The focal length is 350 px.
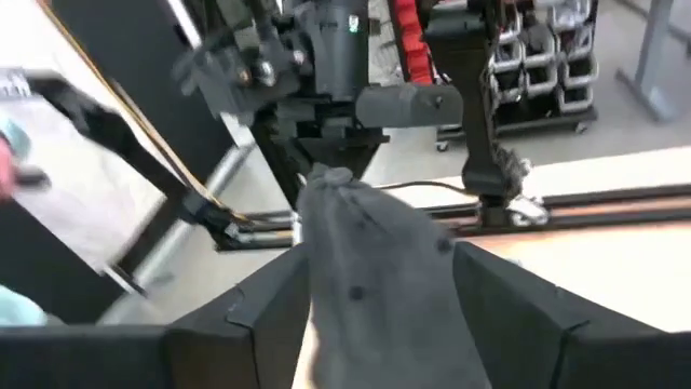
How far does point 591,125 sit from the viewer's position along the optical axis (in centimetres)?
209.2

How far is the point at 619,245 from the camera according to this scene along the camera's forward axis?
0.557 metres

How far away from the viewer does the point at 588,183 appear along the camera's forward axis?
665 mm

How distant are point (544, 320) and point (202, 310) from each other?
6.3 centimetres

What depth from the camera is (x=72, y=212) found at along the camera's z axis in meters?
1.895

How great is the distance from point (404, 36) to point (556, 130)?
113.3 cm

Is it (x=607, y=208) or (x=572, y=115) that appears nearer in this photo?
(x=607, y=208)

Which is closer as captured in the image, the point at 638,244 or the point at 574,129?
the point at 638,244

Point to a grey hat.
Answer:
(378,291)

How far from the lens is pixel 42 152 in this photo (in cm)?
178.8

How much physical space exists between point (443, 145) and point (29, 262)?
94.17 inches

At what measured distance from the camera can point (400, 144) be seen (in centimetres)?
254.5

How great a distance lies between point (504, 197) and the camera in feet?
1.965

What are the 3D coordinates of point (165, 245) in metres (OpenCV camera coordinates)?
(-1.262, 0.340, 2.429)

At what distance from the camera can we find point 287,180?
0.664 m

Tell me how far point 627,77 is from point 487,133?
2628 millimetres

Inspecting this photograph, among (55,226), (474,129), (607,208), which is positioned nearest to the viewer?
(474,129)

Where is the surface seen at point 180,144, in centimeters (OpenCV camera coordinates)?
(-131.6, -41.7, 276.7)
